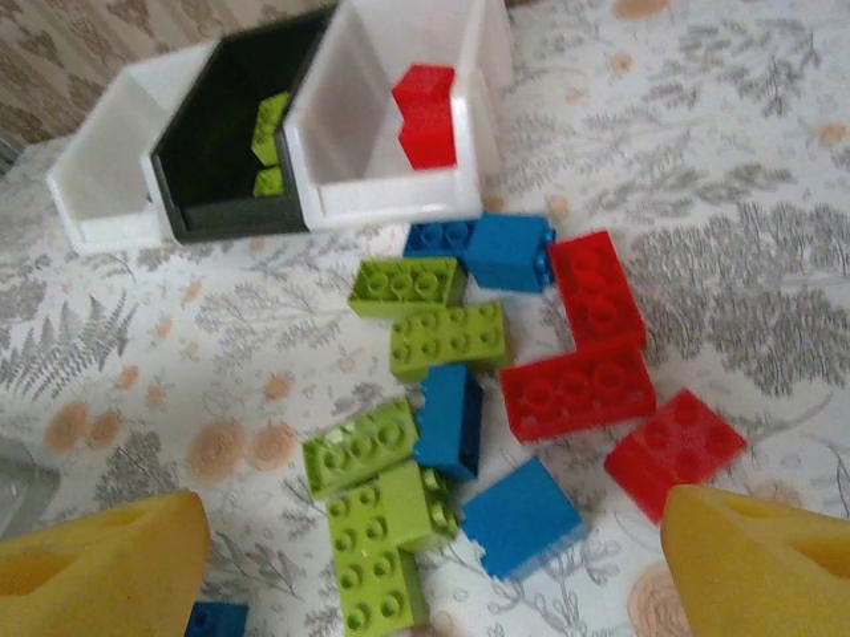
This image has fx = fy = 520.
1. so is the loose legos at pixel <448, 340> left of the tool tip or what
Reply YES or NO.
NO
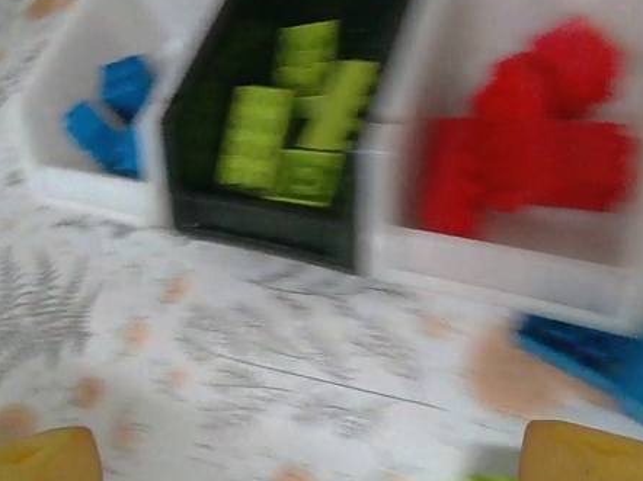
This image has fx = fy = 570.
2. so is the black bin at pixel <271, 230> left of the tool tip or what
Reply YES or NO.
YES
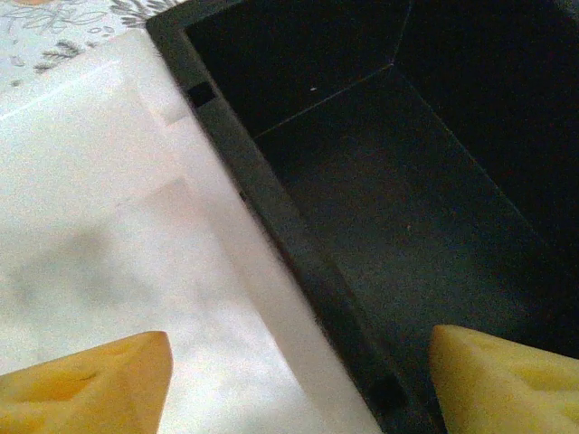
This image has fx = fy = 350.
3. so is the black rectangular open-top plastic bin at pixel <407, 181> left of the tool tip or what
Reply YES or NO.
NO
